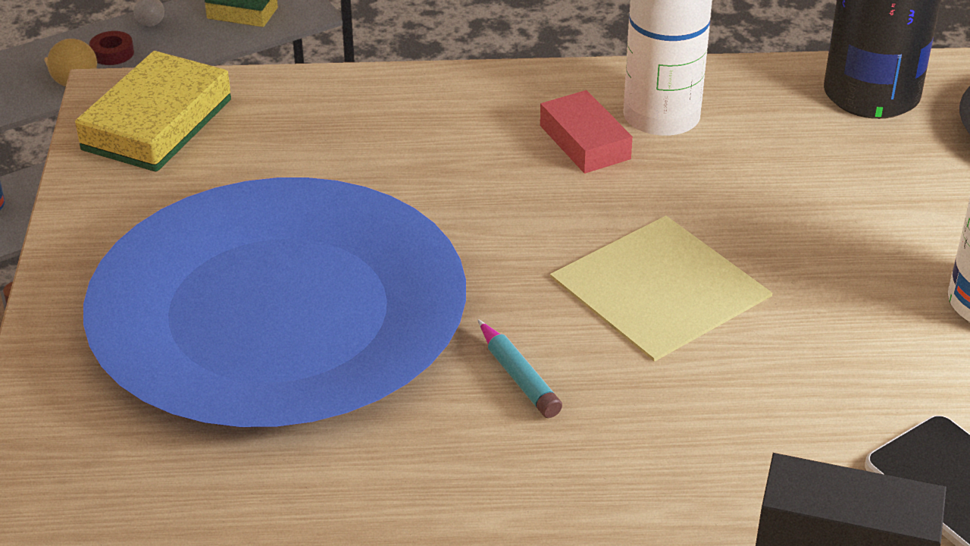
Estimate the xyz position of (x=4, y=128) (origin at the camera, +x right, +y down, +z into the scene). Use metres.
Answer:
(-0.633, -0.190, 2.185)

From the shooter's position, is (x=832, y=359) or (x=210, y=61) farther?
(x=210, y=61)

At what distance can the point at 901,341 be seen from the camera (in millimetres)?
1097

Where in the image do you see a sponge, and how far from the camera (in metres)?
(154, 111), 1.254 metres

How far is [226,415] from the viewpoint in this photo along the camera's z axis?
3.350ft

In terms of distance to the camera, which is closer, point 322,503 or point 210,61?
point 322,503

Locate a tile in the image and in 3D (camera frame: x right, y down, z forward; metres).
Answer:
[660, 287], at (0.120, 0.010, 1.135)

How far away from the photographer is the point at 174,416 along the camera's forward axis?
1044 mm

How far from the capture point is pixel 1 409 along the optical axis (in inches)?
41.32

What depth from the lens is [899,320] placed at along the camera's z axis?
1113 mm

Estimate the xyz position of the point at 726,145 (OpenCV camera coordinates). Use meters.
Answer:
(0.185, -0.098, 1.267)

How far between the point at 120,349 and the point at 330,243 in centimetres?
17.5

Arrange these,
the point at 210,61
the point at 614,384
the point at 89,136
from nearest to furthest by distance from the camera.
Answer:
the point at 614,384 → the point at 89,136 → the point at 210,61

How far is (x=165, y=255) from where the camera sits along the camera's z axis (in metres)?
1.150

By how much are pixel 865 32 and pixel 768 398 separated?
1.109ft

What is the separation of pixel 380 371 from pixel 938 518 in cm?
36.6

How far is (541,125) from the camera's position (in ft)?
4.215

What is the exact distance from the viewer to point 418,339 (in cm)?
107.9

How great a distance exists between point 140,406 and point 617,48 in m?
2.158
